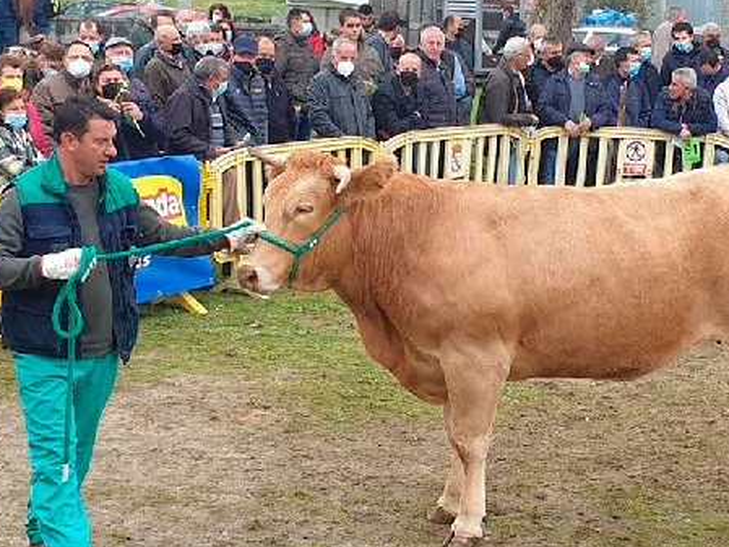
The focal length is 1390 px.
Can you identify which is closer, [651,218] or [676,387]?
[651,218]

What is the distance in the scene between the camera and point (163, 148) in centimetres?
1168

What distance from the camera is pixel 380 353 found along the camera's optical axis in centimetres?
683

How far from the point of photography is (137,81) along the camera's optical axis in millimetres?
11683

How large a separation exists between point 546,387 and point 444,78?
615 cm

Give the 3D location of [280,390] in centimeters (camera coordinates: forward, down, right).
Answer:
(906, 76, -55)

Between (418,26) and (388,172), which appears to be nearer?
(388,172)

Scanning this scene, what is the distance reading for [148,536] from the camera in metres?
6.54

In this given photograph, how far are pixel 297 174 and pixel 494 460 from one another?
2201mm

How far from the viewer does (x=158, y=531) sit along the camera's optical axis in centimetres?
660

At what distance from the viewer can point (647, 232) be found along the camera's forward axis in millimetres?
6683

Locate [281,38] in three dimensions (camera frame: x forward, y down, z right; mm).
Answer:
(15689, -2650, -932)

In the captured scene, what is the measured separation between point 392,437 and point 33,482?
2775 mm

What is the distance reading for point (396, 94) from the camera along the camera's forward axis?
14.0 metres

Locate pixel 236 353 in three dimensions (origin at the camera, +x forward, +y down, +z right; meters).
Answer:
(10.01, 0.57, -0.92)

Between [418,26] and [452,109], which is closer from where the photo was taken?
[452,109]

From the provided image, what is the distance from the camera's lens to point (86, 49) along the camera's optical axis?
1140 cm

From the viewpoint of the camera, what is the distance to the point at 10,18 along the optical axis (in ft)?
86.7

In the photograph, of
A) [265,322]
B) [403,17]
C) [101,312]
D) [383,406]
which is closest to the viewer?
[101,312]

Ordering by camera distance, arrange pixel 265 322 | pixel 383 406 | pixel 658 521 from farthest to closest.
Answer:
pixel 265 322
pixel 383 406
pixel 658 521

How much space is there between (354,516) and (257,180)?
5.82 m

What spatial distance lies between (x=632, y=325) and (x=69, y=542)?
2813 millimetres

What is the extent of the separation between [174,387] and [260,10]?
37.8m
